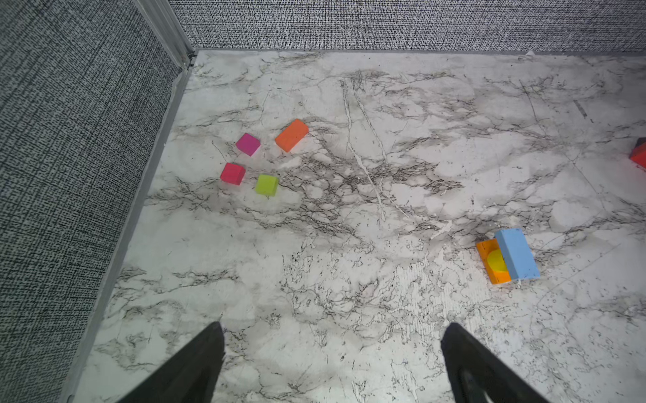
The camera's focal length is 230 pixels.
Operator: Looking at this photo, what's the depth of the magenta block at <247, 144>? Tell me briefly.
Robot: The magenta block at <247, 144> sits 41.0 cm from the camera.
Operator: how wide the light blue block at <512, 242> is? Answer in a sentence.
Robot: The real-world width of the light blue block at <512, 242> is close to 3.4 cm.
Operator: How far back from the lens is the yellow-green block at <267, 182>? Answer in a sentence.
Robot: As far as I can tell, the yellow-green block at <267, 182> is 38.0 cm from the camera.
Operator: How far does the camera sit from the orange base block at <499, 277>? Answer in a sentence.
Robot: The scene depth at the orange base block at <499, 277> is 32.3 cm.
